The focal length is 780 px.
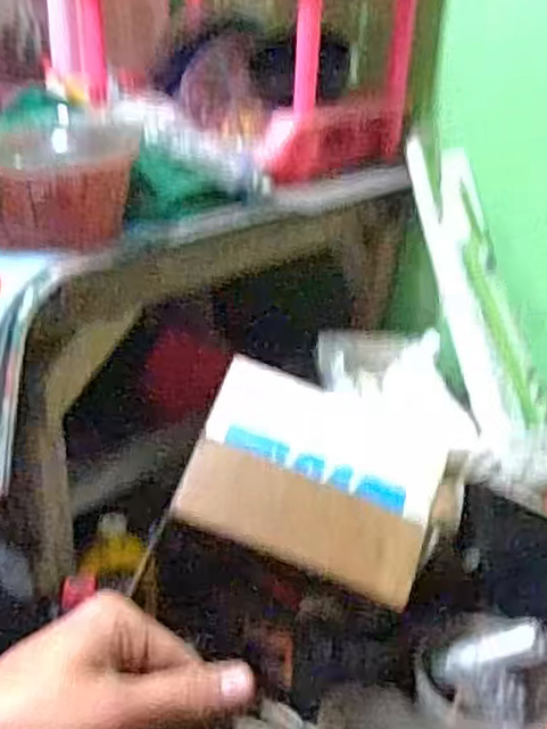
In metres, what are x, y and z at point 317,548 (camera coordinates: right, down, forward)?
(0.047, 0.196, 0.813)

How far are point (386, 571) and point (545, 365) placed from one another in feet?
1.77

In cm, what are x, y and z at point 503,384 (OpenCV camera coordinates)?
(32.5, 3.0, 110.4)

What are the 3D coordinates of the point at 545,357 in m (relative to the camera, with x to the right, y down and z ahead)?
(0.418, -0.009, 1.203)

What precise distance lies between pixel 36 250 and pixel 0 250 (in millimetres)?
42

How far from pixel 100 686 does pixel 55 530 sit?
24.34 inches

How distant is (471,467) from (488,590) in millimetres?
167

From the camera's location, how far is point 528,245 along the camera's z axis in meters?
1.19

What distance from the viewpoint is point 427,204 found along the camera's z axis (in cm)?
112.9

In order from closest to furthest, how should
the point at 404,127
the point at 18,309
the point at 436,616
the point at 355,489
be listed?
the point at 18,309 → the point at 355,489 → the point at 436,616 → the point at 404,127

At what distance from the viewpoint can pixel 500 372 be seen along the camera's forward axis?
3.636 ft

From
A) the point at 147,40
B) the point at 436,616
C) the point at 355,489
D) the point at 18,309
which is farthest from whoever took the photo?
the point at 147,40

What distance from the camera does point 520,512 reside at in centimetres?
92.9

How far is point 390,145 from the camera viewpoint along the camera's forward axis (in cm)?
118.4

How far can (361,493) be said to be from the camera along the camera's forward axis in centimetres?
82.8

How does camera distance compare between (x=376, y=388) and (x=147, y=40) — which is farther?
(x=147, y=40)

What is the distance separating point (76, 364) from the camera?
0.85 metres

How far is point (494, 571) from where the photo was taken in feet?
3.04

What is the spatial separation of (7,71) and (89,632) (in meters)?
1.15

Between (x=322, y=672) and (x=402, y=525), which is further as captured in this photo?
(x=322, y=672)

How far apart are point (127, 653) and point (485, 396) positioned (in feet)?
2.87

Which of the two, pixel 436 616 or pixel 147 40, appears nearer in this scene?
pixel 436 616

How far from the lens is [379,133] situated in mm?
1183
